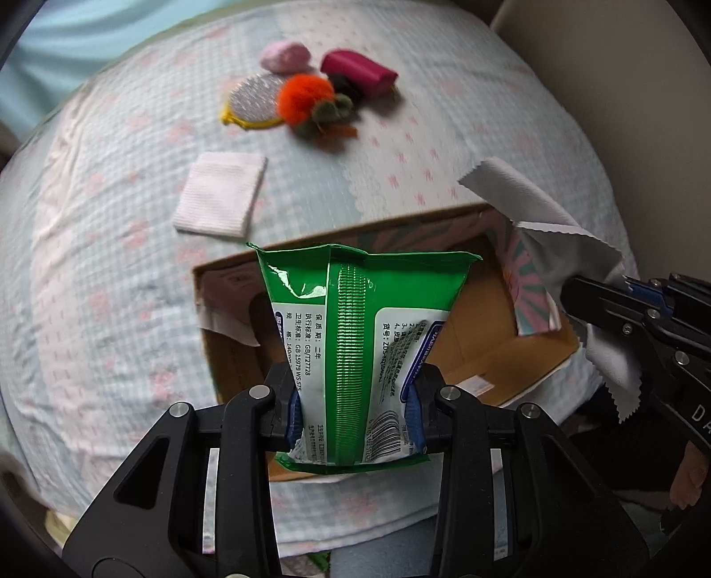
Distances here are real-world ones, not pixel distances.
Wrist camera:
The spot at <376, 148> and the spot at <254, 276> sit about 222 millimeters from each other.
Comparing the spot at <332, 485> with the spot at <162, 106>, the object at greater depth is the spot at <162, 106>.
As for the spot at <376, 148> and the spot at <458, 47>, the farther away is the spot at <458, 47>.
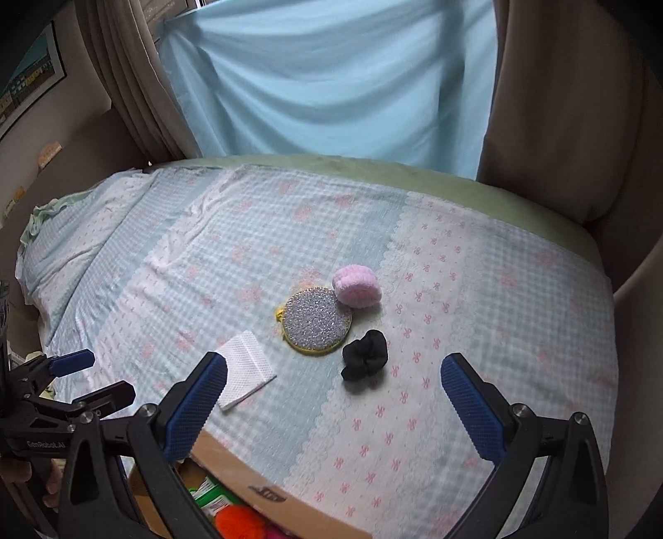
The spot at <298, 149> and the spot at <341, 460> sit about 1012 millimeters from each other.
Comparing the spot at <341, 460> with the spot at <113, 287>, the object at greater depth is the spot at <113, 287>.
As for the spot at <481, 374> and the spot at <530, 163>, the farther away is the spot at <530, 163>.
